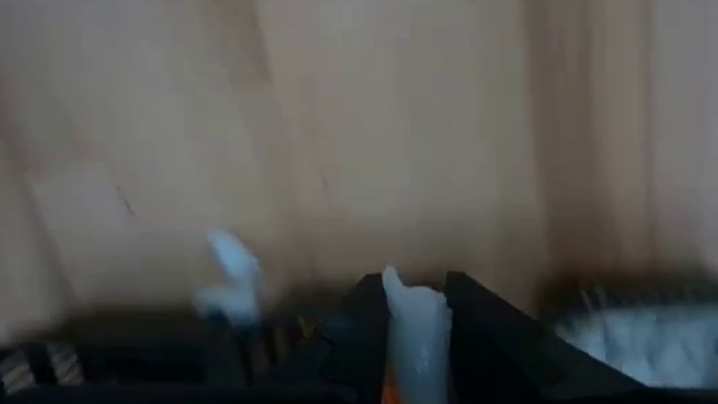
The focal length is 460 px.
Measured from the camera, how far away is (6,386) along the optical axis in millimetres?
201

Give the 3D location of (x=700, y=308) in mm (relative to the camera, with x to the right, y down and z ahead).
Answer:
(140, 44, 182)

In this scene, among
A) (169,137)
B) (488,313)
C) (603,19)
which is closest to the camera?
(488,313)

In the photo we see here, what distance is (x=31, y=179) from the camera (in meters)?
0.225

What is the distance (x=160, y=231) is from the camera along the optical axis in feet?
0.746

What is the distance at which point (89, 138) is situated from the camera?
216 millimetres

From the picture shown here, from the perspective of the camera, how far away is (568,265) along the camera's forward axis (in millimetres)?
217

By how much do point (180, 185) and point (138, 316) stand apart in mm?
79

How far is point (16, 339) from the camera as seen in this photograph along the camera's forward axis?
253mm

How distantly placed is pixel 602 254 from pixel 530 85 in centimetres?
8.8

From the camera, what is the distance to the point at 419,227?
0.217m

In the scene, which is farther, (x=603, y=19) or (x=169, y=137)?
(x=169, y=137)

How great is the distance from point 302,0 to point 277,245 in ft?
0.366

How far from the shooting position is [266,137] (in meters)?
0.210

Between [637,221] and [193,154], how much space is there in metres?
0.210

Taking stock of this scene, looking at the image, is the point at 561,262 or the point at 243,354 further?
the point at 561,262

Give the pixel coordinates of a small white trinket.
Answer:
(416, 346)

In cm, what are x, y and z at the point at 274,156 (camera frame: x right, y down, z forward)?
(-3.9, -2.1, 21.3)
